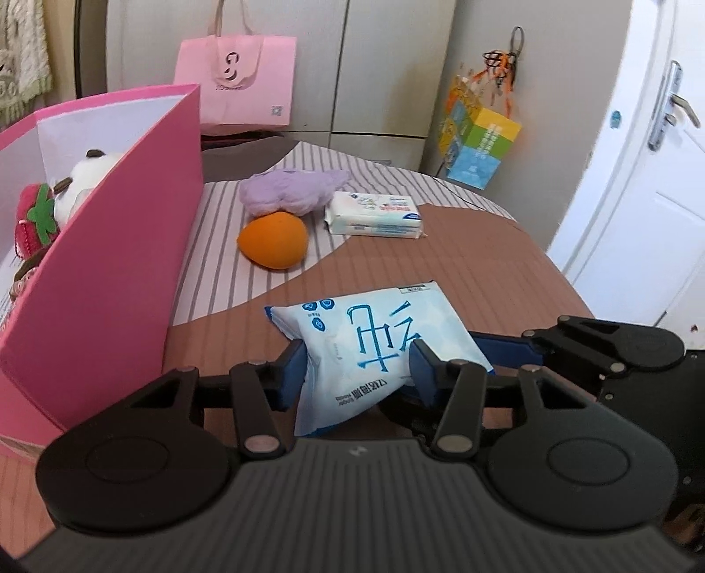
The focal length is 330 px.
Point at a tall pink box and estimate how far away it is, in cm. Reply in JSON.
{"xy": [102, 246], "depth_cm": 9.1}
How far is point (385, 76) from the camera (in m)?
0.889
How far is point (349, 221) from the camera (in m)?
0.272
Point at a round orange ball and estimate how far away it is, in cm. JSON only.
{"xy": [273, 240], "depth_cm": 21.5}
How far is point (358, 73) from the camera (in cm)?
86.1
